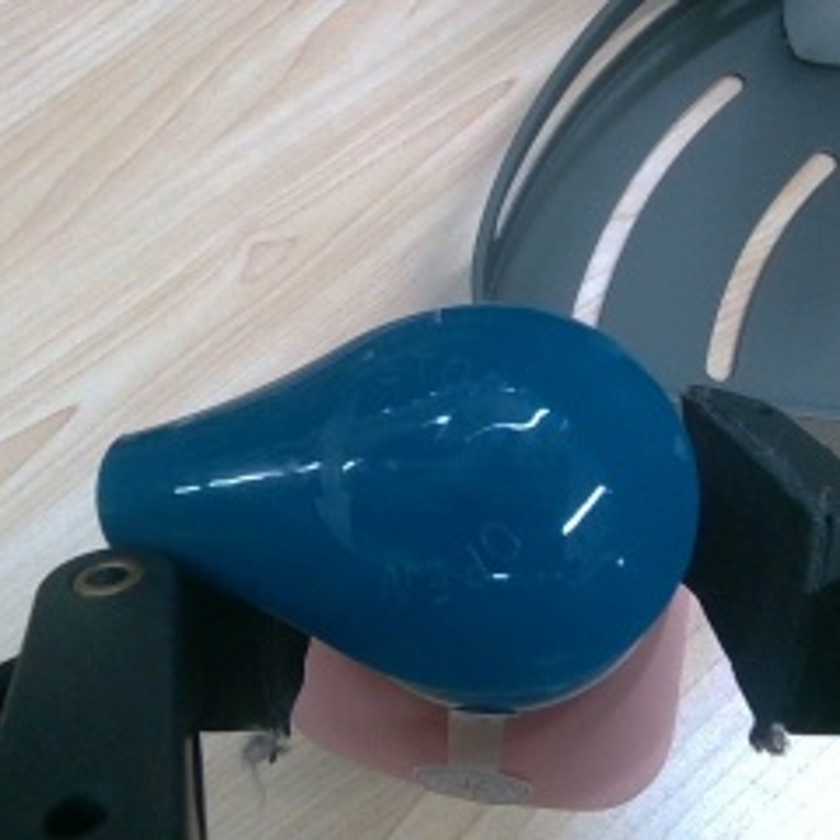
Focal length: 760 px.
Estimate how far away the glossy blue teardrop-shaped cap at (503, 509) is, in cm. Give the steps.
Real size ≈ 4.9 cm
Opposite edges: (261, 393), (674, 592)
Apparent size = √((674 - 261)² + (592 - 393)²) = 458 px
Distance = focal length · real size / apparent size = 760 · 4.9 / 458 = 8.1 cm
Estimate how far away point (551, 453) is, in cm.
7.6
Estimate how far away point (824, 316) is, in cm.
21.9
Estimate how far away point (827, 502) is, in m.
0.077
